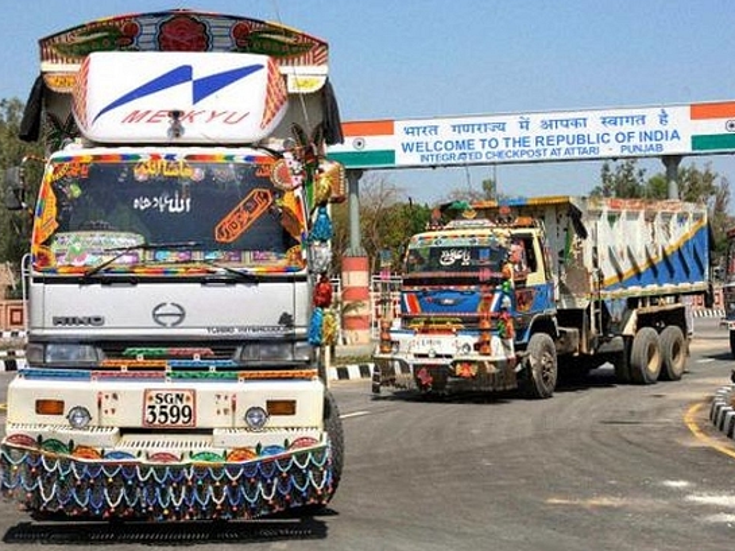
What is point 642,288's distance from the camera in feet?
73.8

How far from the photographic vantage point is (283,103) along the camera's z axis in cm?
965

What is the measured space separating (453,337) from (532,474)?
6.97 metres

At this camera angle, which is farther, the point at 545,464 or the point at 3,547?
the point at 545,464

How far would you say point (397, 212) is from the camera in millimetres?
60867

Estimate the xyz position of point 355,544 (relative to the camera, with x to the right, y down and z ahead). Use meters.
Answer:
(-0.08, 1.70, 8.24)

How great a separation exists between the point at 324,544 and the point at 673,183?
26.9m

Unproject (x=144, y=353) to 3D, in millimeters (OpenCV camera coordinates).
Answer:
(-1407, 494, 8225)

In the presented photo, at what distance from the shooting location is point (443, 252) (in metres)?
19.1

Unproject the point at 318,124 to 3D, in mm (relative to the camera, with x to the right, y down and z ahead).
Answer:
(-384, -1195, 10316)

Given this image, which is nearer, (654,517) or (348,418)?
(654,517)

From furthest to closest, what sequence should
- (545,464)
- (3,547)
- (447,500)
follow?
1. (545,464)
2. (447,500)
3. (3,547)

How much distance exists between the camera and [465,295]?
18.5 metres

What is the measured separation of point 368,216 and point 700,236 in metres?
38.0

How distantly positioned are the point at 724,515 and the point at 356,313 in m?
25.3

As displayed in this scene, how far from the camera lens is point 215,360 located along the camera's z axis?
825 cm

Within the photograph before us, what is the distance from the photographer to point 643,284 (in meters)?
22.6

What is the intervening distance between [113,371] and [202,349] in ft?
1.88

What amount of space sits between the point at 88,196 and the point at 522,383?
11.8m

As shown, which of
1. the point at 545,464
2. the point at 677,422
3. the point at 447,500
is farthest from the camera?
the point at 677,422

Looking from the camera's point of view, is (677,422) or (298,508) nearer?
(298,508)

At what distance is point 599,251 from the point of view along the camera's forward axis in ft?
68.1

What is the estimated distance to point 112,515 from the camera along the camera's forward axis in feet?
26.3
